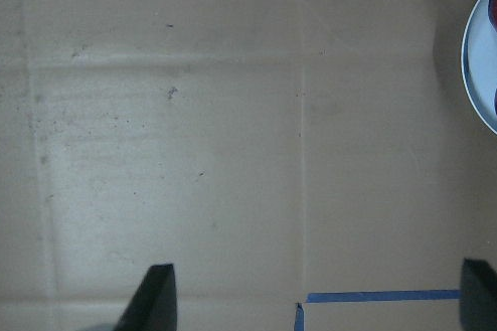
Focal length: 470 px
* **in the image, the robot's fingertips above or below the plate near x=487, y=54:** below
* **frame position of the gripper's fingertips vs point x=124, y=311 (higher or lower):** higher
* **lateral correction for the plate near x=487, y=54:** right
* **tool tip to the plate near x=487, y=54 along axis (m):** 0.28
